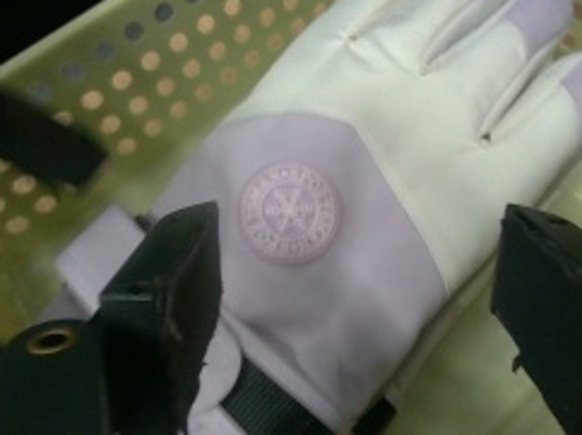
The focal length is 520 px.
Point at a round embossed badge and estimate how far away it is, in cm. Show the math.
Pixel: (287, 198)
Edges: (241, 213), (337, 213)
Span in pixels = 337 − 241 = 96 px
Actual span ≈ 2.7 cm
Distance = focal length × actual span ÷ span in pixels = 520 × 2.7 ÷ 96 = 14.6 cm
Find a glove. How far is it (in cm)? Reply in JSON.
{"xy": [414, 121], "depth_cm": 15.6}
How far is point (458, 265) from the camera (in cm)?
13.6
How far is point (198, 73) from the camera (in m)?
0.246
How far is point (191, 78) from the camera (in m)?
0.245
